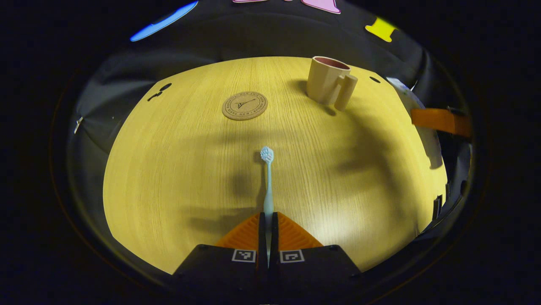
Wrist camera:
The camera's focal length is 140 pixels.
Input: Depth estimate for the cup at pixel (327, 80), please. Use inches. Roughly is fine.
Output: 8 inches
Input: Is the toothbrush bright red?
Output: No, it's pale blue.
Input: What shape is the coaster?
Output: Round
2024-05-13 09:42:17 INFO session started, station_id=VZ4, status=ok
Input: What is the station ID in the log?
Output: VZ4
Input: Depth reading at the table at pixel (169, 169) (inches)? Roughly is fine.
Output: 7 inches
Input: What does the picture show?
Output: A gripper with orange and black fingers holds a toothbrush over a wooden table with a mug and a coaster on it.
Input: How far back from the lens is point (326, 182) (inches)? Roughly is fine.
Output: 7 inches
